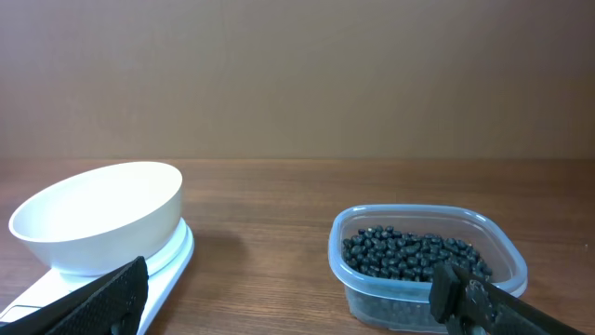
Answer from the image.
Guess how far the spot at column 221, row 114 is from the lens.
Around 62.9cm.

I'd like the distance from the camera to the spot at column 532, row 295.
Around 30.4cm.

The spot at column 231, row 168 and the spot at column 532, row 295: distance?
Around 50.5cm.

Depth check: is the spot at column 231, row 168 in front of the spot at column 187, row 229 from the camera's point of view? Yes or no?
No.

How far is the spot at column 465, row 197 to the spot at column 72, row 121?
Around 82.4cm.

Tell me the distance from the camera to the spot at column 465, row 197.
Around 47.2cm.

